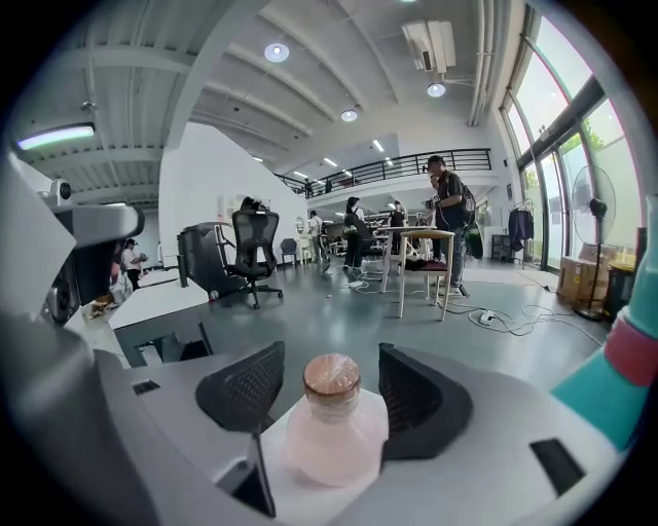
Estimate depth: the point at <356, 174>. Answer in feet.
Roughly 20.5 feet.
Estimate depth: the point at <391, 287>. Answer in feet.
Roughly 6.5 feet.
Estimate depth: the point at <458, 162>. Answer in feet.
Roughly 12.5 feet.
